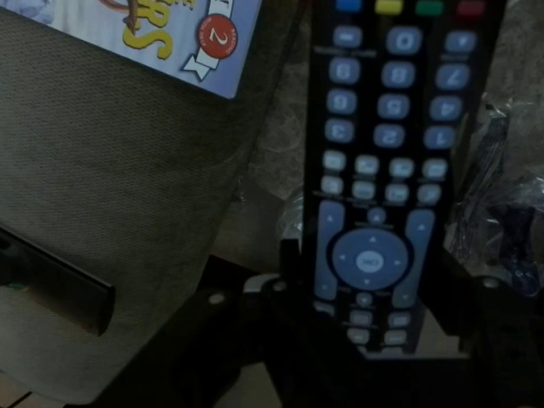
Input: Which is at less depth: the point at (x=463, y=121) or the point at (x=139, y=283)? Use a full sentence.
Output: Weighing the point at (x=463, y=121) against the point at (x=139, y=283) for camera distance, the nearer is the point at (x=463, y=121).
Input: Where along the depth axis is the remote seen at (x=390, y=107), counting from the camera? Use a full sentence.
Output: The distance from the camera to the remote seen at (x=390, y=107) is 0.112 metres.
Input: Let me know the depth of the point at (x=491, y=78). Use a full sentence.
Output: The distance between the camera and the point at (x=491, y=78) comes out to 0.360 metres.
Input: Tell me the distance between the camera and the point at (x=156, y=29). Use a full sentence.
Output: The depth at the point at (x=156, y=29) is 0.257 metres.
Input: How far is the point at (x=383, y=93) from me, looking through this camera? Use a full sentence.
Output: From the viewpoint of this photo, the point at (x=383, y=93) is 0.111 metres away.
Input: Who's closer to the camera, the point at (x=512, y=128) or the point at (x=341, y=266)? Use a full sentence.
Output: Comparing how far the point at (x=512, y=128) and the point at (x=341, y=266) are from the camera, the nearer is the point at (x=341, y=266).
